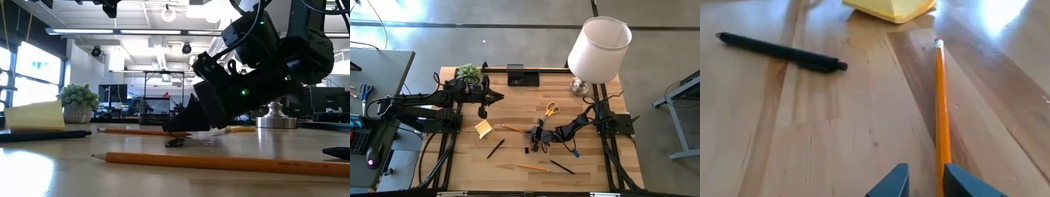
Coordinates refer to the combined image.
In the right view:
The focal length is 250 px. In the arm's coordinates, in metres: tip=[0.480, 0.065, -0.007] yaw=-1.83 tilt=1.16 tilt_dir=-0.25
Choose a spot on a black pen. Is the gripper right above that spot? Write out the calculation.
Black pen: at (780, 50)
Going straight down, the gripper lands at: (930, 174)
Gap right in the picture ≈ -0.099 m
Gap up in the picture ≈ 0.101 m
Picture right, in the arm's axes = (cos(yaw), sin(yaw)) = (cos(-1.83), sin(-1.83)) = (-0.256, -0.967)
Picture up, in the arm's axes = (-sin(yaw), cos(yaw)) = (0.967, -0.256)
Move = gap right · picture right + gap up · picture up = -0.099 · (-0.256, -0.967) + 0.101 · (0.967, -0.256) = (0.123, 0.070) m
Goal = tip + move = (0.480, 0.065) + (0.123, 0.070) = (0.603, 0.135) m
Length of the move = √(0.123² + 0.070²) = 0.142 m
Lined up (within 0.02 m)? 0.142 ≥ 0.02, so no
